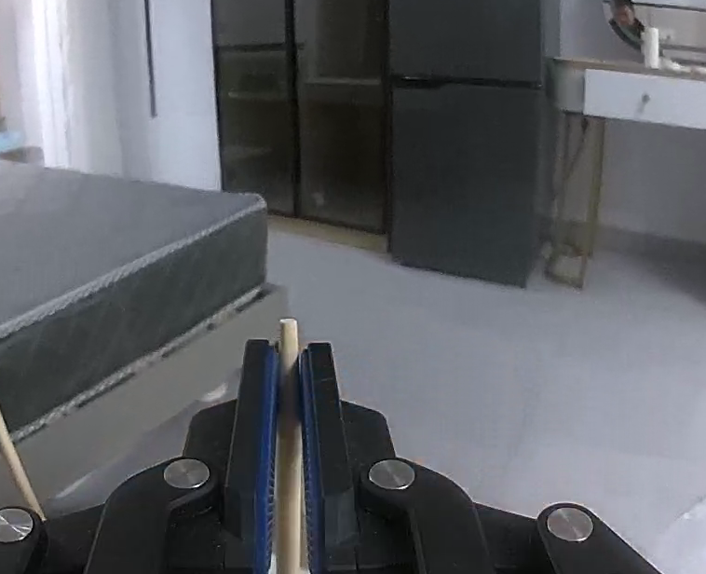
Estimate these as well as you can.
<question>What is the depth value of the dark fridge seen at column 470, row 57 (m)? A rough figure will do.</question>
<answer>1.6</answer>
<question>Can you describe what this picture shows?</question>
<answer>A black gripper with blue-lined jaws holds a thin wooden stick in a room with a grey mattress on a bed, a dark fridge, a glass-fronted cabinet and a table with a white drawer.</answer>
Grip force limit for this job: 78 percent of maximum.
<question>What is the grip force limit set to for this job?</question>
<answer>78 percent of maximum</answer>
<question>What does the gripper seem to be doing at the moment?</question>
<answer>It seems to be holding a thin wooden stick upright between its jaws.</answer>
